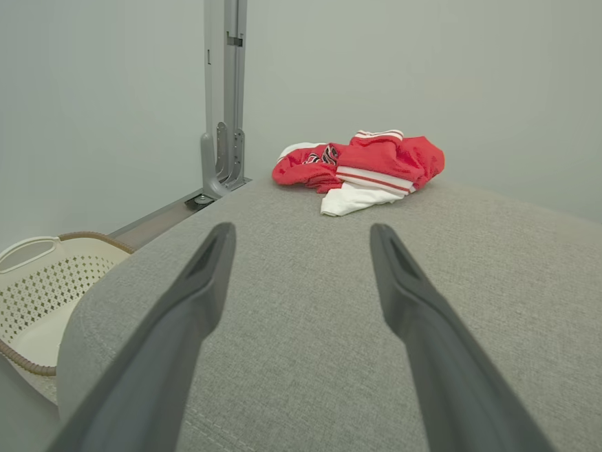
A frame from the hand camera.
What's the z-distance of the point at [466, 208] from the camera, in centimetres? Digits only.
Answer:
43.4
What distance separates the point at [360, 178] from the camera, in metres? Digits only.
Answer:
0.423
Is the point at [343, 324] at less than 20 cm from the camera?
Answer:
no
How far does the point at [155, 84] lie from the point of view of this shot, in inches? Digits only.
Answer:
28.2
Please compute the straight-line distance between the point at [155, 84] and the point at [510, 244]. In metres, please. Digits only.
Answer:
0.728
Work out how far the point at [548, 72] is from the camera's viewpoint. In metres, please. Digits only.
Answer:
0.659
